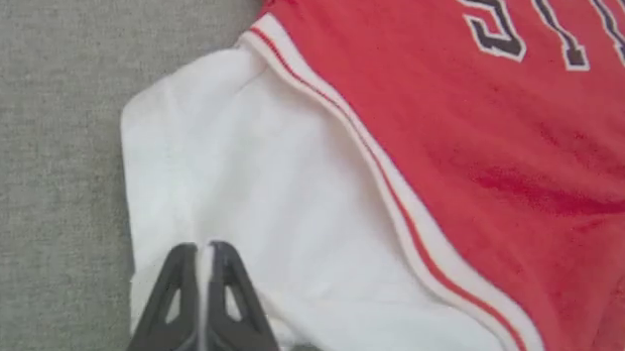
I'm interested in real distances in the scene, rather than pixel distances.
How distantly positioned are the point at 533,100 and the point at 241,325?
0.558 feet

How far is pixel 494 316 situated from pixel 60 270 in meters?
0.128

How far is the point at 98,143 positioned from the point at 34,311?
56 millimetres

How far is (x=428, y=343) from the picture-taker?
0.482ft

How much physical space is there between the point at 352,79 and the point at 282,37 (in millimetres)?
28

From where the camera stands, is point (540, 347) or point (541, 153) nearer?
point (540, 347)

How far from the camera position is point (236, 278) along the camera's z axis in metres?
0.092

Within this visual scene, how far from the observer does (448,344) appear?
0.488ft

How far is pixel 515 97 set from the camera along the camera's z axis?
212 mm

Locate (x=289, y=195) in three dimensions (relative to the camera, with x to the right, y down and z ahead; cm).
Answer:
(-0.7, 0.6, 15.2)

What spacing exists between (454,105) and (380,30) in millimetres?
40

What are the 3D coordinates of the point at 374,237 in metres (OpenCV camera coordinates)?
(0.018, 0.019, 0.158)

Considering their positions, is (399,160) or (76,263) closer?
(76,263)

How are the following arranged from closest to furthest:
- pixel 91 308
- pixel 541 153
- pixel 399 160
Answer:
1. pixel 91 308
2. pixel 399 160
3. pixel 541 153

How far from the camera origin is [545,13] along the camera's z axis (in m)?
0.251

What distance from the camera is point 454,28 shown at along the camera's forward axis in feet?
0.730

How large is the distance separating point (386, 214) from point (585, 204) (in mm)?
84

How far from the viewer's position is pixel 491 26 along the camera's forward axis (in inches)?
9.09

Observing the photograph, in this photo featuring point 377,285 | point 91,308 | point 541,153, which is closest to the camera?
point 91,308

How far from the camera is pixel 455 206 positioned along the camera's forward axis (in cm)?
17.8

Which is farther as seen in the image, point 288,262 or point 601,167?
point 601,167

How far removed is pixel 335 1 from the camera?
20.2 centimetres

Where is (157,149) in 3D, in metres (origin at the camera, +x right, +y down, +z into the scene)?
(-0.046, -0.008, 0.143)
